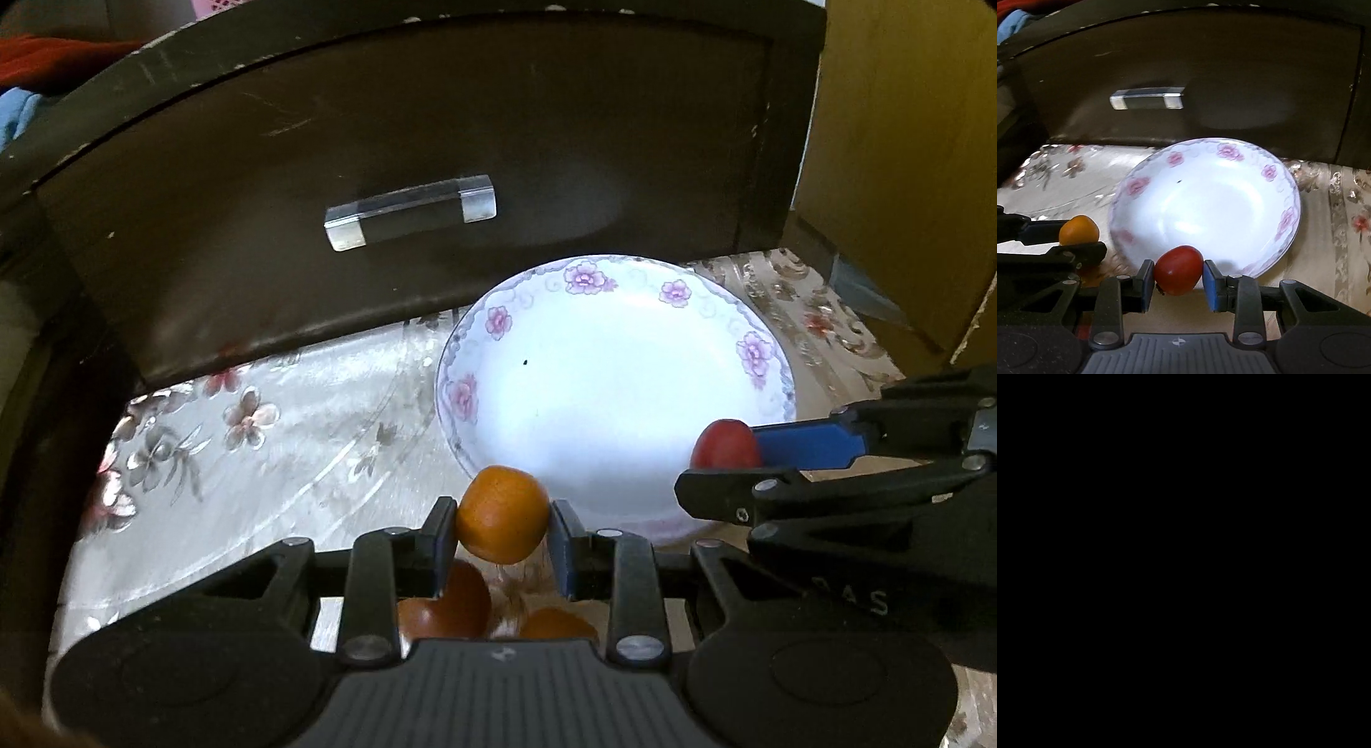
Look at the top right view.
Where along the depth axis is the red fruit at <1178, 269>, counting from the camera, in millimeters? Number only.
128
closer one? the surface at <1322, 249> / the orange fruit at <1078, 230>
orange fruit at <1078, 230>
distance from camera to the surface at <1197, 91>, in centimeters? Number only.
26.1
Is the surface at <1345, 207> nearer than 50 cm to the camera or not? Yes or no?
yes
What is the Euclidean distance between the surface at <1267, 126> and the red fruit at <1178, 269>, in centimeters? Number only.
20.0
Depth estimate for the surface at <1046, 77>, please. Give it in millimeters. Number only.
300
